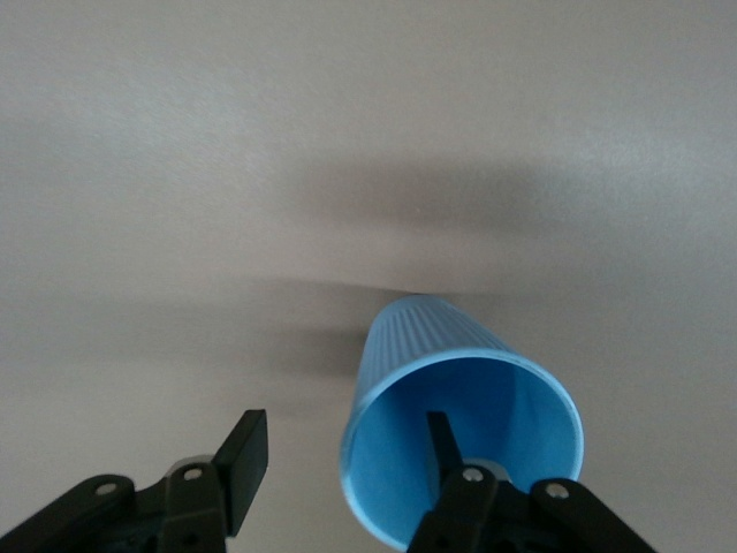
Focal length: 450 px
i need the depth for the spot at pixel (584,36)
207 millimetres
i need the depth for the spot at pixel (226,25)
198 millimetres
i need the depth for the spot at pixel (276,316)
232 millimetres
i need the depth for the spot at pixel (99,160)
209 millimetres
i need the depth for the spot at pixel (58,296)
224 millimetres
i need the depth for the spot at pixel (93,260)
220 millimetres
